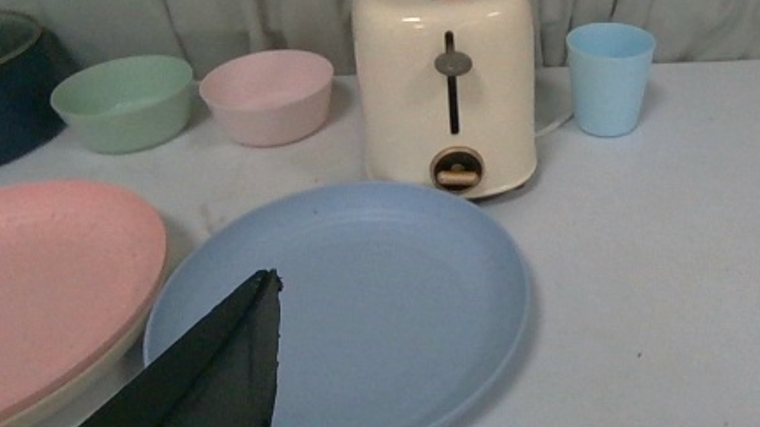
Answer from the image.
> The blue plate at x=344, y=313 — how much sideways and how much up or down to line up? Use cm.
Left: 9.7 centimeters, down: 26.4 centimeters
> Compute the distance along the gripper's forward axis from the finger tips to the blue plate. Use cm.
Approximately 24.9 centimeters
